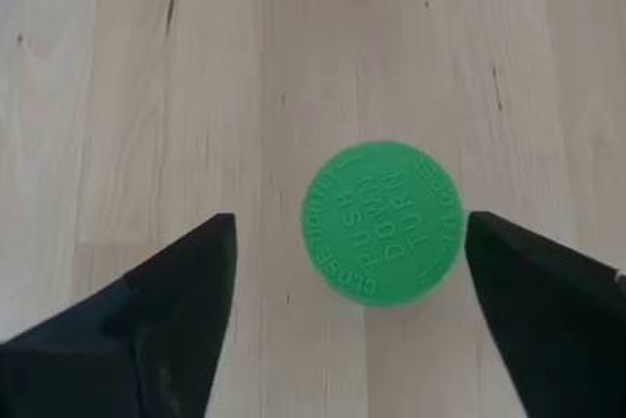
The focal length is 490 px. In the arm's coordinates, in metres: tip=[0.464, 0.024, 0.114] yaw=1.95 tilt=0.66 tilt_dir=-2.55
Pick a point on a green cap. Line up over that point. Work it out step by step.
Green cap: at (381, 222)
Where the gripper would land: (368, 242)
Gap right in the picture ≈ 0.004 m
Gap up in the picture ≈ 0.005 m
Picture right, in the arm's axes = (cos(yaw), sin(yaw)) = (cos(1.95), sin(1.95)) = (-0.370, 0.929)
Picture up, in the arm's axes = (-sin(yaw), cos(yaw)) = (-0.929, -0.370)
Move = gap right × picture right + gap up × picture up = 0.004 × (-0.370, 0.929) + 0.005 × (-0.929, -0.370) = (-0.006, 0.002) m
Target = tip + move = (0.464, 0.024) + (-0.006, 0.002) = (0.458, 0.026) m
Length of the move = √((-0.006)² + 0.002²) = 0.006 m
Lined up before the move (within 0.02 m)? 0.006 < 0.02, so yes
